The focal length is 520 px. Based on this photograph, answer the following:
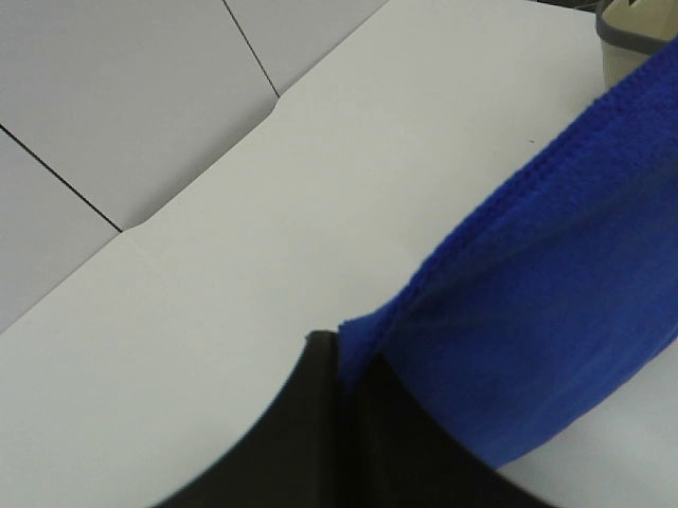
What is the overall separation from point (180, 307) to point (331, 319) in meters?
0.254

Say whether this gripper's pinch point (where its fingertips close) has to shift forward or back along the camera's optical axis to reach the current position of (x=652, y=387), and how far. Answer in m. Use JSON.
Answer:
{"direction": "forward", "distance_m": 0.394}

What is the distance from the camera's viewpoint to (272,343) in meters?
0.700

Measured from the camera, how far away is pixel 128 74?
2.748ft

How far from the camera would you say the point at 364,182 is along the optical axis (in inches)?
32.10

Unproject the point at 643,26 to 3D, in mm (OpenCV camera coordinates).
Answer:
(343, -228, 590)

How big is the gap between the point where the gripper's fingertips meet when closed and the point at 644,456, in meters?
0.492

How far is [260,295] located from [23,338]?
1.446 ft

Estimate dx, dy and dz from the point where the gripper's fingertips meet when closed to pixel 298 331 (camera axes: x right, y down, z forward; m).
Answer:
(-0.052, 0.103, 0.576)

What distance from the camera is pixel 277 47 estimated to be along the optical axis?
98.1 centimetres

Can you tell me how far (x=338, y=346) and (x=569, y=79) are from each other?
80.2cm

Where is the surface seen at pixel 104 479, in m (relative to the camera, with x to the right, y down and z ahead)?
(-0.294, 0.315, 0.667)

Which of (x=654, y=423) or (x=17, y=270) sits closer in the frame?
(x=654, y=423)

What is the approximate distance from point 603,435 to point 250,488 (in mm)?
544

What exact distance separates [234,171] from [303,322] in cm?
36.8

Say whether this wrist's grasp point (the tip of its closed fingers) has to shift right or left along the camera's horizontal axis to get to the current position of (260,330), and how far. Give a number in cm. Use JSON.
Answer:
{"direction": "left", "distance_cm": 10.6}

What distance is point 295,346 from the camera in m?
0.684

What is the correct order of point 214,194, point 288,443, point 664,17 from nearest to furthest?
1. point 288,443
2. point 664,17
3. point 214,194

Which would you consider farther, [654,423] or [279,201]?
[279,201]

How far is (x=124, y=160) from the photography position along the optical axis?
896 millimetres

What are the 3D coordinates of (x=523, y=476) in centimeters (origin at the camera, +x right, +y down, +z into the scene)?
(18.1, 23.8, 51.1)

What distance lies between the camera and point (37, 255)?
2.872 ft

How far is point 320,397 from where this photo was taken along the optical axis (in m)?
0.087

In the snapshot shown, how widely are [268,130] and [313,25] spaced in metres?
0.222

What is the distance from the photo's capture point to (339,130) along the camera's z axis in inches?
35.87

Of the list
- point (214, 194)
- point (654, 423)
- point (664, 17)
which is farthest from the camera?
point (214, 194)

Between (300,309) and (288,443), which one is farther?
(300,309)
